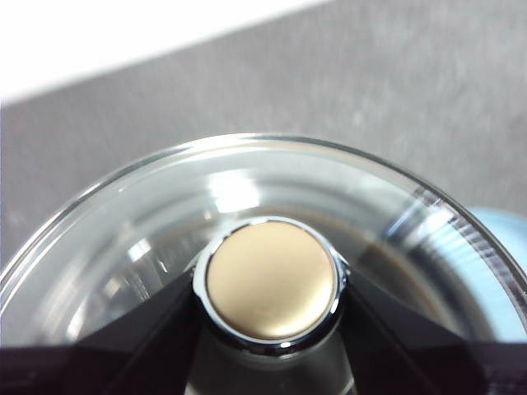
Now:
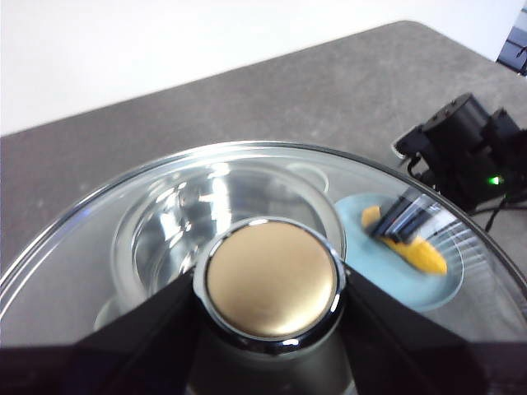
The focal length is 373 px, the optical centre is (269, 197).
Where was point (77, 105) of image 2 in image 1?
[15, 90]
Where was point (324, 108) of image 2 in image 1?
[365, 81]
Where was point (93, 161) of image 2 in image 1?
[34, 176]
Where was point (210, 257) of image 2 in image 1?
moved
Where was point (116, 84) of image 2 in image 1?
[68, 57]
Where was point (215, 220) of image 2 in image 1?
out of view
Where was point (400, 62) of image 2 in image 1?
[458, 15]
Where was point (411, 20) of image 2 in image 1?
out of view
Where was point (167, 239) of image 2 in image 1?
out of view
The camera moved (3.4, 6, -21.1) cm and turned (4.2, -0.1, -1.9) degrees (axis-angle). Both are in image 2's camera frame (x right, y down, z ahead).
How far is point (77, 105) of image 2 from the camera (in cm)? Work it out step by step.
Match in image 1: (15, 90)
Lens distortion: small
With the camera's turn undone = (15, 90) rotated by (-4.2, 0.1, 1.9) degrees = (24, 111)
Disparity in x = 24 - 77 = -53 px
Pixels from centre = 24 - 269 = -245 px
Depth = (focal length × move right - pixels from centre × move ahead) / disparity = (373 × 3.4 - (-245) × (-21.1)) / (-53) = (1268.2 - 5169.5) / (-53) = -3901.3 / (-53) = 73.6 cm
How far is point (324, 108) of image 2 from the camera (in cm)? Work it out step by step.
Match in image 1: (365, 81)
Lens distortion: small
With the camera's turn undone = (365, 81) rotated by (-4.2, 0.1, 1.9) degrees = (367, 113)
Disparity in x = 367 - 324 = 43 px
Pixels from centre = 367 - 269 = 98 px
Depth = (focal length × move right - pixels from centre × move ahead) / disparity = (373 × 3.4 - 98 × (-21.1)) / 43 = (1268.2 - (-2067.8)) / 43 = 3336 / 43 = 77.6 cm
